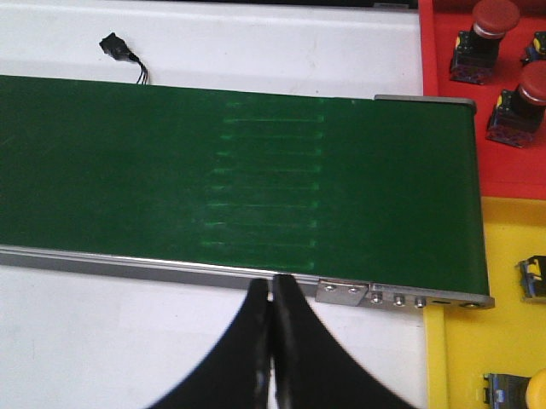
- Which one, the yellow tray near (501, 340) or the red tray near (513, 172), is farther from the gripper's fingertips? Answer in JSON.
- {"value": "red tray"}
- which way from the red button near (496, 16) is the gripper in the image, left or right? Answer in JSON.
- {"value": "left"}
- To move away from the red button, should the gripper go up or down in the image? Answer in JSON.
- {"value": "down"}
